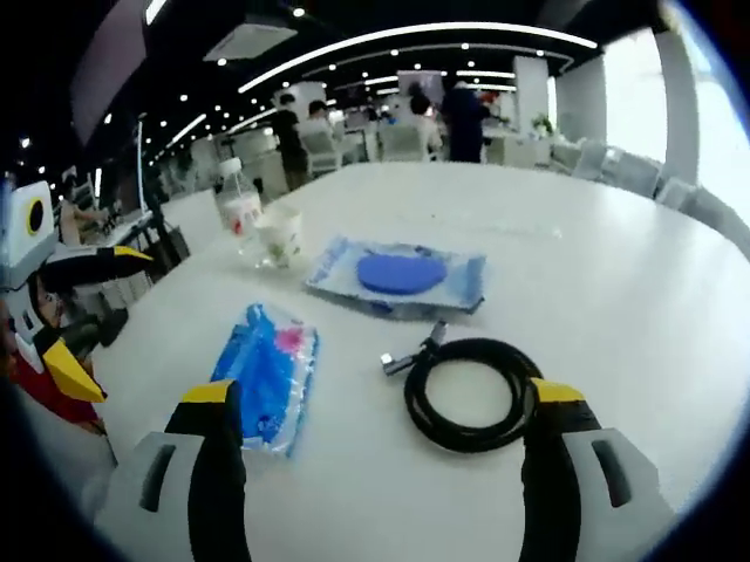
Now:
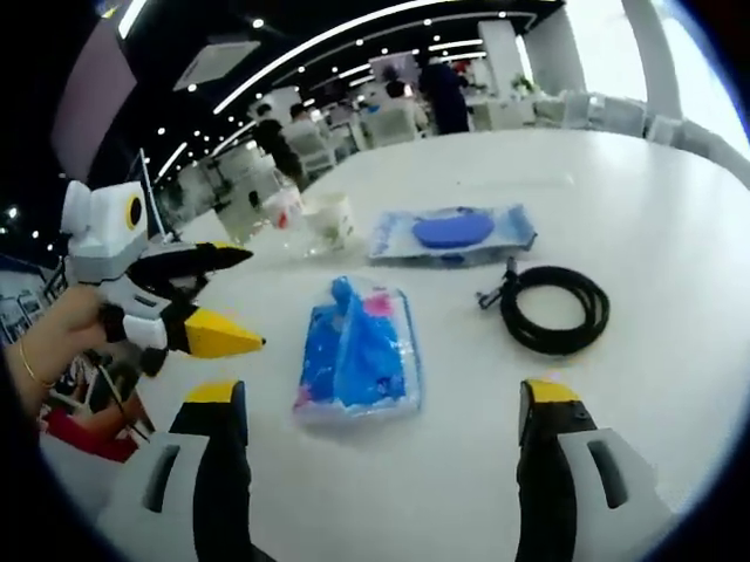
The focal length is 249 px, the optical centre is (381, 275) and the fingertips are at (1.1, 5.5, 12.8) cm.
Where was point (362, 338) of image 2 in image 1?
[260, 371]
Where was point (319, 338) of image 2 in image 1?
[228, 359]
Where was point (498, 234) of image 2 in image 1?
[446, 286]
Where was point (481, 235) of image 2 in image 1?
[424, 285]
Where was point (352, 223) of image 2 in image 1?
[299, 243]
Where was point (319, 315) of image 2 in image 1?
[238, 334]
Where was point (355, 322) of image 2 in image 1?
[257, 354]
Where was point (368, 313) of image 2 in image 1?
[277, 345]
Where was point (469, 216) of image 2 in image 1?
[423, 259]
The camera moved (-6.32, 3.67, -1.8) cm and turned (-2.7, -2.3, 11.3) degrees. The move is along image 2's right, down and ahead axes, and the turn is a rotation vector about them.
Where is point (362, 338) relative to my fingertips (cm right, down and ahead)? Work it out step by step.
Same point in image 1: (260, 371)
Lens distortion: too large to triangulate
Depth by eye ~ 20.6 cm
Right of the camera ~ -1.6 cm
Down from the camera ~ 5.4 cm
From the fingertips = (right, down, depth) - fingertips = (-1.6, 5.4, 20.6) - (1.1, 5.5, 12.8) = (-2.7, -0.1, 7.8) cm
Between the fingers? no
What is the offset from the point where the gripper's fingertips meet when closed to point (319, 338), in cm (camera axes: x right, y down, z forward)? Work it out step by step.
Same point in image 1: (228, 359)
Lens distortion: too large to triangulate
Depth by eye ~ 22.7 cm
Right of the camera ~ -5.9 cm
Down from the camera ~ 6.1 cm
From the fingertips = (right, down, depth) - fingertips = (-5.9, 6.1, 22.7) - (1.1, 5.5, 12.8) = (-7.0, 0.6, 9.9) cm
Between the fingers? no
